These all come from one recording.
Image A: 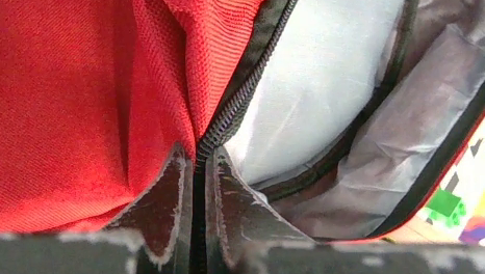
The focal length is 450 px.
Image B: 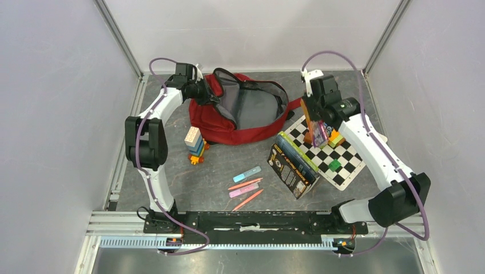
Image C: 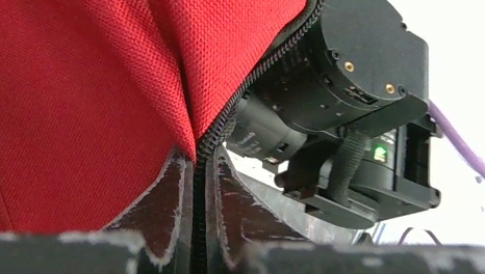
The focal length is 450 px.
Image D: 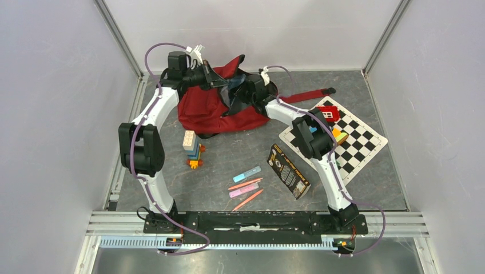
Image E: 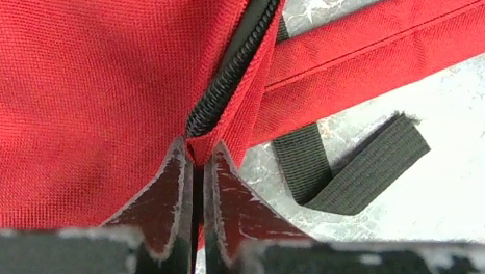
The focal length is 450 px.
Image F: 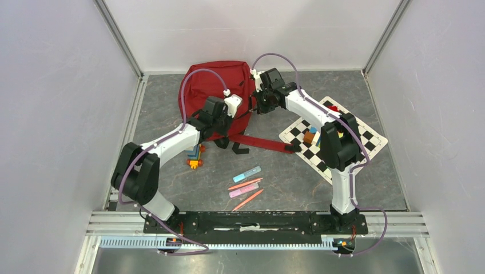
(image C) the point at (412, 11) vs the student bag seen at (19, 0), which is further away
The point at (412, 11)
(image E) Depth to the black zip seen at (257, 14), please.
~120 mm
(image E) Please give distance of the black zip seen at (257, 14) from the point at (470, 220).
~185 mm
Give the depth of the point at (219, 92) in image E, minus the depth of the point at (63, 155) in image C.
-44 mm
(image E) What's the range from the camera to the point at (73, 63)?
~172 mm
